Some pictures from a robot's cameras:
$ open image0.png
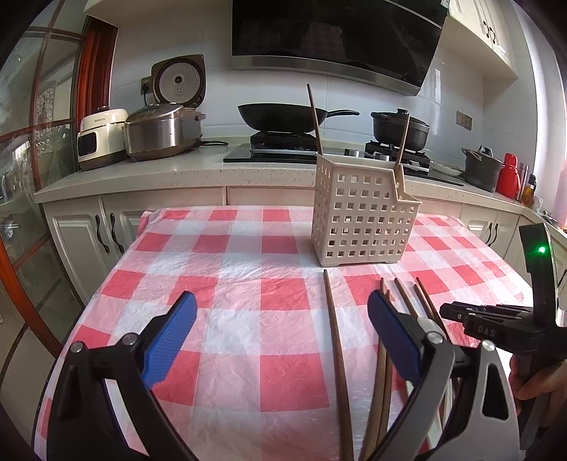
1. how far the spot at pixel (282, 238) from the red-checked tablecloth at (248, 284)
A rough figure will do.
roughly 0.13 metres
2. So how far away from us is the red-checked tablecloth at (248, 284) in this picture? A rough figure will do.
roughly 0.27 metres
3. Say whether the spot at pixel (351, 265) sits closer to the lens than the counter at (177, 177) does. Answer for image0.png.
yes
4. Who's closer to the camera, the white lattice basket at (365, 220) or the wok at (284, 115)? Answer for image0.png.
the white lattice basket
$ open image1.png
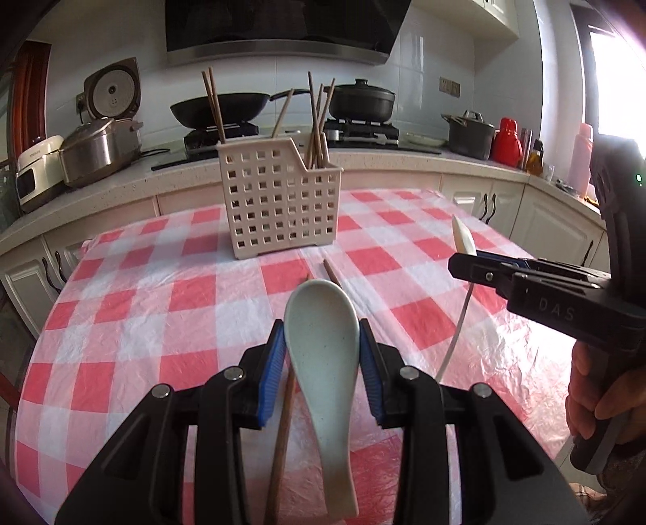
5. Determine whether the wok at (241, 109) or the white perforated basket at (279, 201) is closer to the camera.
the white perforated basket
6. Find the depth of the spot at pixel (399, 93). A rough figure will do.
roughly 0.99 metres
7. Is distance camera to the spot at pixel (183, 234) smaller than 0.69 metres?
yes
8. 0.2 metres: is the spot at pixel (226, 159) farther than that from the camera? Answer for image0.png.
yes
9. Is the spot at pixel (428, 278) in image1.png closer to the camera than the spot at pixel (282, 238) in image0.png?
yes
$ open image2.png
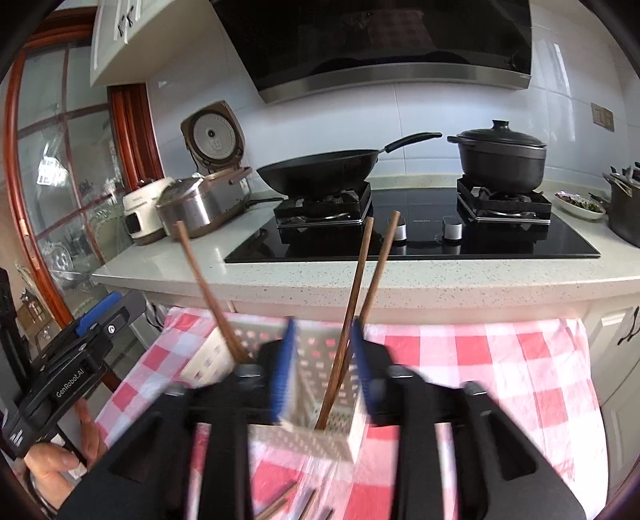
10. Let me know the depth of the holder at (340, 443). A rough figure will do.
roughly 0.16 metres
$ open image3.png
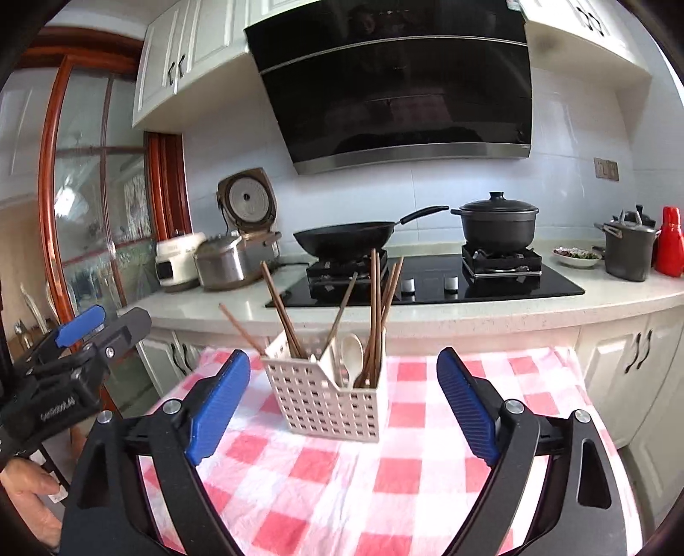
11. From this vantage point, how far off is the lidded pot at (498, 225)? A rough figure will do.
roughly 0.57 metres
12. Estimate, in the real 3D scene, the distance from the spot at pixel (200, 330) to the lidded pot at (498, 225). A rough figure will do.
roughly 0.83 metres
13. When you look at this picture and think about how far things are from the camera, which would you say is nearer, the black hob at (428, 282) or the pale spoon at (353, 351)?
the pale spoon
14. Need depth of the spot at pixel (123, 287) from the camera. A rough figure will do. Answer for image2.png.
roughly 0.61 metres
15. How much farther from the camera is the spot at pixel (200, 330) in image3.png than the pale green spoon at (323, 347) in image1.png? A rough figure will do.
0.53 metres
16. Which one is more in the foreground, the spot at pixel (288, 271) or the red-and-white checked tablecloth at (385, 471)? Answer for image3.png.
the red-and-white checked tablecloth at (385, 471)
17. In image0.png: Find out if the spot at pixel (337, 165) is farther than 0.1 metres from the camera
yes
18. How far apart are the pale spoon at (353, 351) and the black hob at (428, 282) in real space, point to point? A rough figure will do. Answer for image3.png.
roughly 0.39 metres
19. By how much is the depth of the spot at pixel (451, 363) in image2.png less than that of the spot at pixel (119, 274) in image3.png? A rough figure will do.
0.63 metres
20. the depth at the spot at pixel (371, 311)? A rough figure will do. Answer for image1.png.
roughly 0.24 metres
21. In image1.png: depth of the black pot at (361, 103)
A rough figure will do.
roughly 0.64 metres
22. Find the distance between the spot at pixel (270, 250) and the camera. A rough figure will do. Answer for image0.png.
roughly 0.34 metres
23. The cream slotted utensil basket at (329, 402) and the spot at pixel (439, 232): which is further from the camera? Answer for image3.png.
the spot at pixel (439, 232)
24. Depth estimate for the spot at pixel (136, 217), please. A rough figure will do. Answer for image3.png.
roughly 1.06 metres
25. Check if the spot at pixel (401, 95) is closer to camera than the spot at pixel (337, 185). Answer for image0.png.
no
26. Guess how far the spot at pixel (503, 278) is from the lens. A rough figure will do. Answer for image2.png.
roughly 0.28 metres
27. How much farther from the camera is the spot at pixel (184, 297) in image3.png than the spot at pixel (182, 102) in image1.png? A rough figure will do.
0.40 metres
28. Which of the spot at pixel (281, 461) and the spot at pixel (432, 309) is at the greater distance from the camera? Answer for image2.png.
the spot at pixel (432, 309)
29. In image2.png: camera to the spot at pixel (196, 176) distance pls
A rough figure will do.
roughly 0.64 metres
